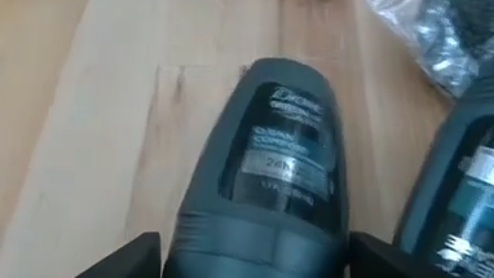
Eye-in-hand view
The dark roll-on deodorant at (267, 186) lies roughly 1.7 cm from the fingertips.
